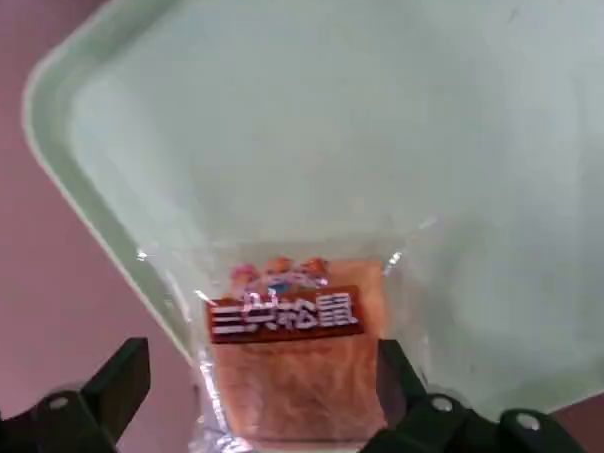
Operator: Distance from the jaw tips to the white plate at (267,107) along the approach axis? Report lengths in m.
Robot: 0.034 meters.
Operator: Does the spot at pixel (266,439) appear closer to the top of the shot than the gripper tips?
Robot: No.
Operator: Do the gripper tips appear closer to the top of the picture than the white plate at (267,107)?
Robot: No.
